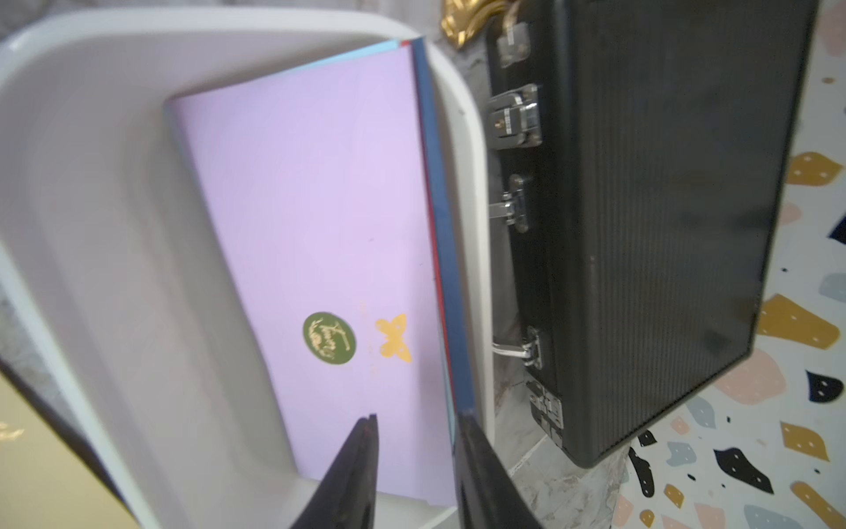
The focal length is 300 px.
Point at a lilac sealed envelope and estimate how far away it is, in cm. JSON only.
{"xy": [310, 206], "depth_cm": 12.6}
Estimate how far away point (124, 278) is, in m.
0.12
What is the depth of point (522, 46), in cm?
14.8
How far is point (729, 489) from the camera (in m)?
0.32
